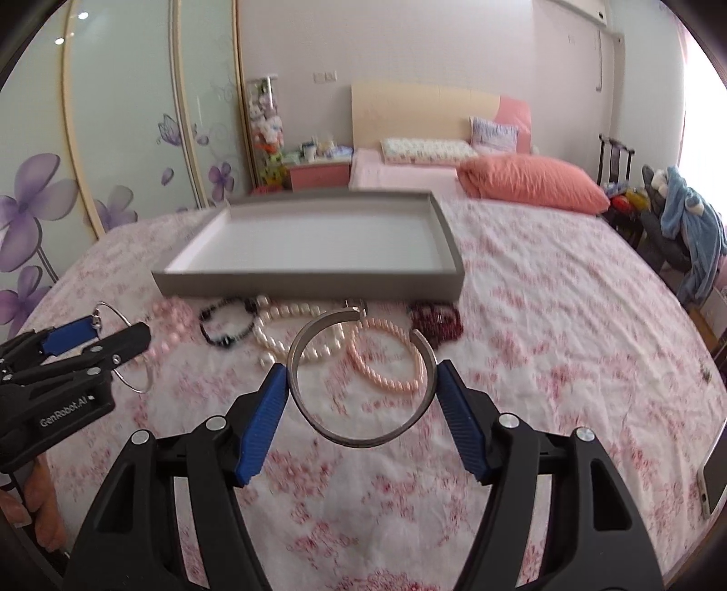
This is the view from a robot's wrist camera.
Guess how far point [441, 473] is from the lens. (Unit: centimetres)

13.4 centimetres

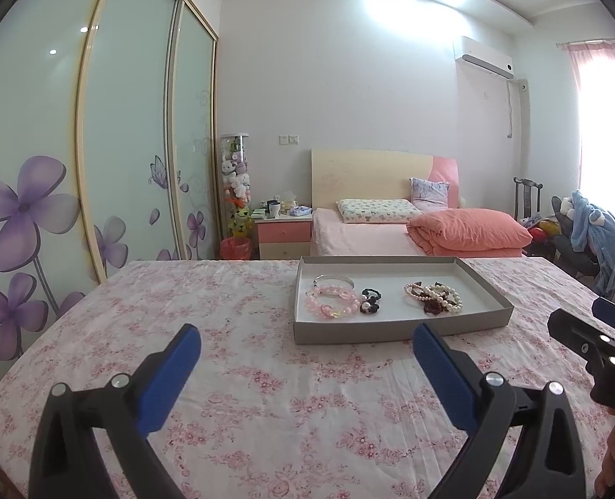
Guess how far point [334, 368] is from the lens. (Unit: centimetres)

26.2 centimetres

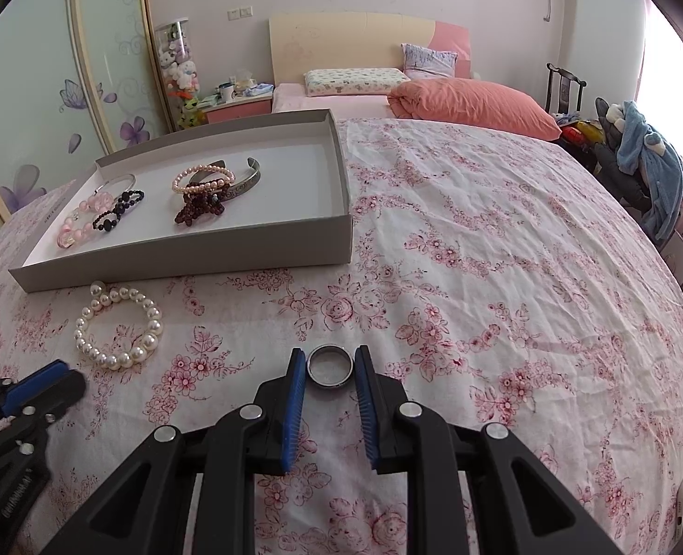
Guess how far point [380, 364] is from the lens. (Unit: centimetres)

12.7 centimetres

